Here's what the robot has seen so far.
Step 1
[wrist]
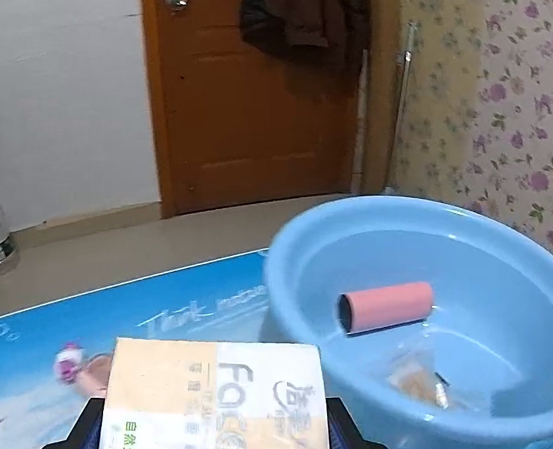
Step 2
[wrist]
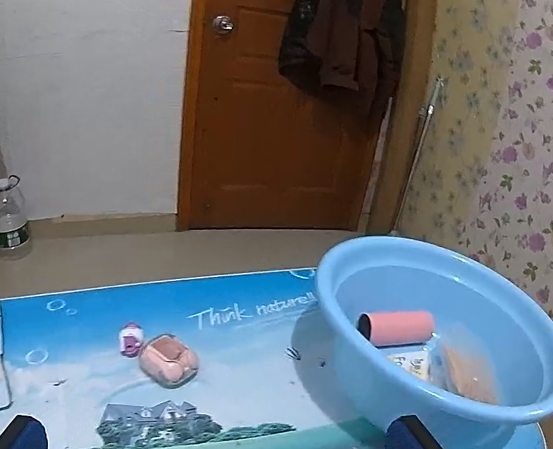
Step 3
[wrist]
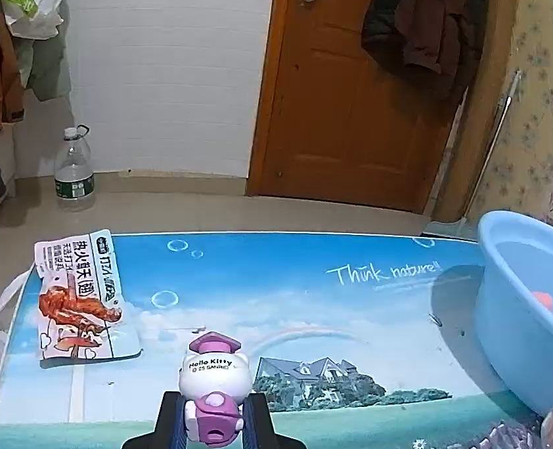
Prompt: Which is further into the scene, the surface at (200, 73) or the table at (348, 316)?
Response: Looks like the surface at (200, 73).

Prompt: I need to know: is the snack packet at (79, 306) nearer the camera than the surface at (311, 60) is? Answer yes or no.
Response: yes

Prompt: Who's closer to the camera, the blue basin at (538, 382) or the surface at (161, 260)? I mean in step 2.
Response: Going with the blue basin at (538, 382).

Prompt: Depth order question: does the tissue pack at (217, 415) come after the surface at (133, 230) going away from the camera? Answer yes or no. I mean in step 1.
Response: no

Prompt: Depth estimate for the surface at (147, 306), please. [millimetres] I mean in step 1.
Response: Around 355 mm.

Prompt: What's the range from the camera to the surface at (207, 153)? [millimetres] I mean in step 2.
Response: That's 1630 mm.

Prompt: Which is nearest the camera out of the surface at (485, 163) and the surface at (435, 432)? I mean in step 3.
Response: Closer: the surface at (435, 432)

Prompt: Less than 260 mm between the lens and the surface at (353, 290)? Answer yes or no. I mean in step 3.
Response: no

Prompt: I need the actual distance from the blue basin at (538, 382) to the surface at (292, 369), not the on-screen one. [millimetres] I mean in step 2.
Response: I get 238 mm.

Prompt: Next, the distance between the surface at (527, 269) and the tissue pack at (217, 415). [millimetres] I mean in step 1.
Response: My estimate is 318 mm.

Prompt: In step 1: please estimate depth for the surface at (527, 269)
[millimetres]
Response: Looks like 305 mm.

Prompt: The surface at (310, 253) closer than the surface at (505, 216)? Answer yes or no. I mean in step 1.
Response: yes

